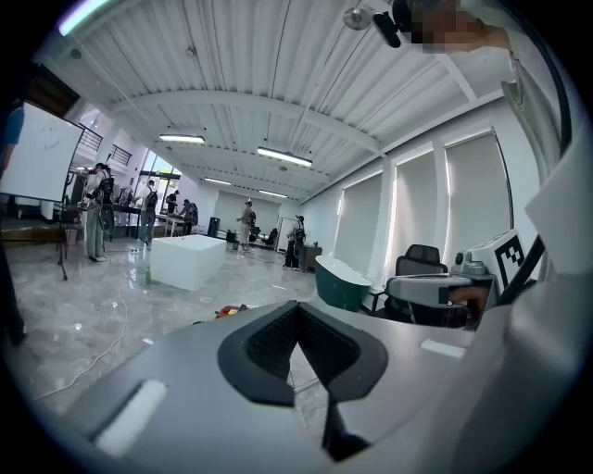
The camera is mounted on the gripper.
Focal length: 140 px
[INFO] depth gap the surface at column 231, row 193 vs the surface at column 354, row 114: 2.93 metres
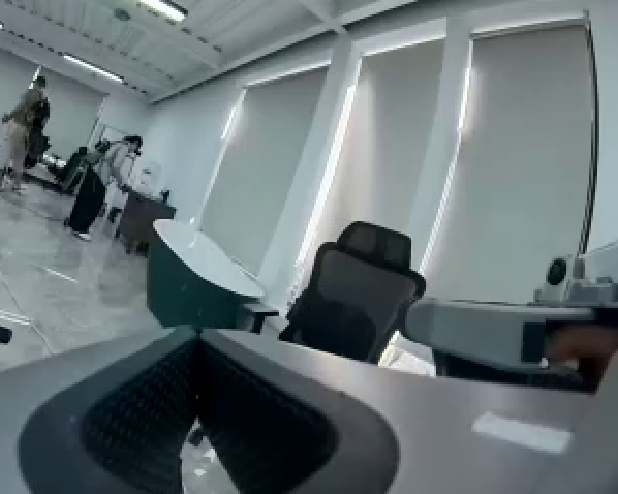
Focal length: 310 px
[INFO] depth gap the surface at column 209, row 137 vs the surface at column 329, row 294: 2.24 metres
